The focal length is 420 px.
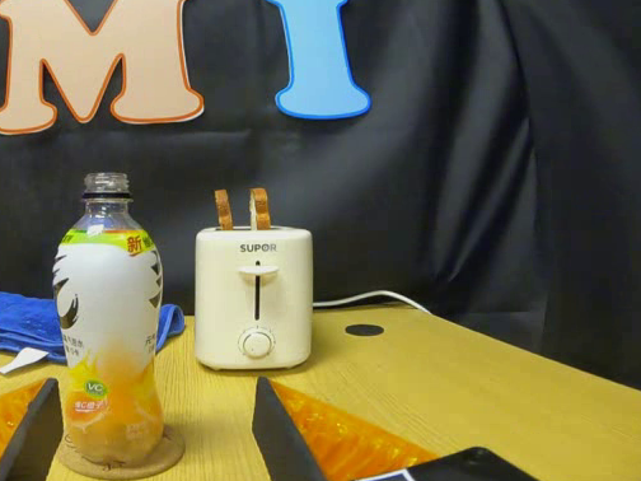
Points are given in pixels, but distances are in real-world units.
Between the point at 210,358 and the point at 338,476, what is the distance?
1.176 ft

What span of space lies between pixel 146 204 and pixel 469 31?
0.758 m

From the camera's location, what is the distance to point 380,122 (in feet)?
2.294

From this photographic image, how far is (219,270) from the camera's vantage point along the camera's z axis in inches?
16.39

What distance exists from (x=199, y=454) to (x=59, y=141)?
577 millimetres

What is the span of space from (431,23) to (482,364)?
67.7cm

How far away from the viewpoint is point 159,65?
1.884ft

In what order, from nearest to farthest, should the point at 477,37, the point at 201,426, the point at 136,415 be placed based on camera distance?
the point at 136,415, the point at 201,426, the point at 477,37

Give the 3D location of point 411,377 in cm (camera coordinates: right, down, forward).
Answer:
(11.3, 16.9, 43.2)

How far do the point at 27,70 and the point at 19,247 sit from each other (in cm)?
35.8

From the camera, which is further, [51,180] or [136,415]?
[51,180]

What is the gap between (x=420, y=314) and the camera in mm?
707

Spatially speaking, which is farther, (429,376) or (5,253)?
(5,253)

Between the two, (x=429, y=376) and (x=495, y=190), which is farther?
(x=495, y=190)

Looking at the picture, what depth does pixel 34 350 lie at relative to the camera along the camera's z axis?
0.366m

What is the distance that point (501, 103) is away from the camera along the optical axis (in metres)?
0.731

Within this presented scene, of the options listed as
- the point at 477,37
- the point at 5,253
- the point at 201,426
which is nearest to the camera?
the point at 201,426

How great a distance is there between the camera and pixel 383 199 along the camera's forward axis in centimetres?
71.8

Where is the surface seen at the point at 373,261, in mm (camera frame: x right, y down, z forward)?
(98, 43, 737)

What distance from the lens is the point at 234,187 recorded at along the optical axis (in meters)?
0.649

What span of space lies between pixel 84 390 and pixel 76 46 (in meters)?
0.634

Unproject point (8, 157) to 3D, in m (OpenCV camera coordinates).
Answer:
(-0.503, -0.156, 0.510)

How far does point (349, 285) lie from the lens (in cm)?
73.6
